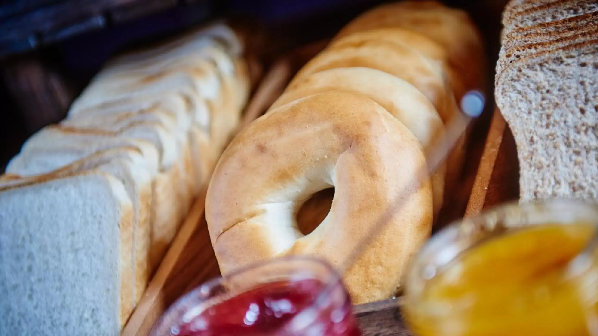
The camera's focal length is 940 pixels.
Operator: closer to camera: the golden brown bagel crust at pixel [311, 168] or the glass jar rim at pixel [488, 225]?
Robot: The glass jar rim.
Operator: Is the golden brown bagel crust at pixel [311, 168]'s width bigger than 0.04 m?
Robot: Yes.
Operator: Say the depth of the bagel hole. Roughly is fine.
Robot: Around 0.49 m.
